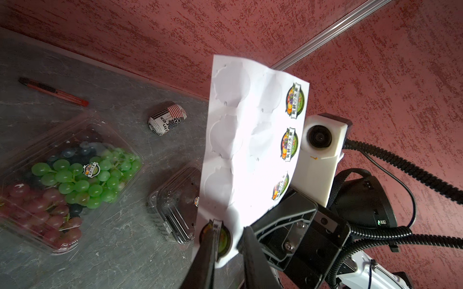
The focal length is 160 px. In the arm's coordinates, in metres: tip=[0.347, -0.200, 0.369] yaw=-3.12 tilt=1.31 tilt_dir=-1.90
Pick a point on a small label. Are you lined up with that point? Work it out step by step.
Small label: pixel (92, 167)
Spot straight below the gripper: (230, 235)
Error right in the picture ≈ -0.036 m
Error up in the picture ≈ 0.121 m
Picture right, in the arm's axes = (cos(yaw), sin(yaw)) = (cos(-3.12), sin(-3.12)) = (-1.000, -0.022)
Picture up, in the arm's axes = (-sin(yaw), cos(yaw)) = (0.022, -1.000)
Move = error right × picture right + error up × picture up = -0.036 × (-1.000, -0.022) + 0.121 × (0.022, -1.000) = (0.039, -0.120) m
New position = tip + move = (0.347, -0.200) + (0.039, -0.120) = (0.386, -0.320) m
Length of the move = √(0.039² + (-0.120)²) = 0.126 m
Lined up (within 0.02 m)? 0.126 ≥ 0.02, so no
